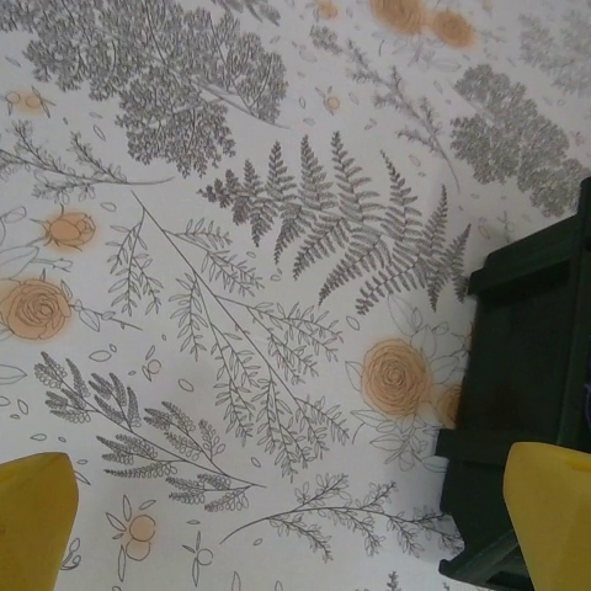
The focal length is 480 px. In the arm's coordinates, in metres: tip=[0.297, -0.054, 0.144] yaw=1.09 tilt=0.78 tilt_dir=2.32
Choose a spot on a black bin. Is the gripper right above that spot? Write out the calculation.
Black bin: pixel (527, 369)
Where the gripper would land: (195, 450)
Offset right in the picture ≈ 0.137 m
Offset up in the picture ≈ 0.031 m
Picture right, in the arm's axes = (cos(yaw), sin(yaw)) = (cos(1.09), sin(1.09)) = (0.462, 0.887)
Picture up, in the arm's axes = (-sin(yaw), cos(yaw)) = (-0.887, 0.462)
Move = offset right · picture right + offset up · picture up = 0.137 · (0.462, 0.887) + 0.031 · (-0.887, 0.462) = (0.036, 0.136) m
Goal = tip + move = (0.297, -0.054) + (0.036, 0.136) = (0.333, 0.082) m
Length of the move = √(0.036² + 0.136²) = 0.141 m
Lined up (within 0.02 m)? 0.141 ≥ 0.02, so no
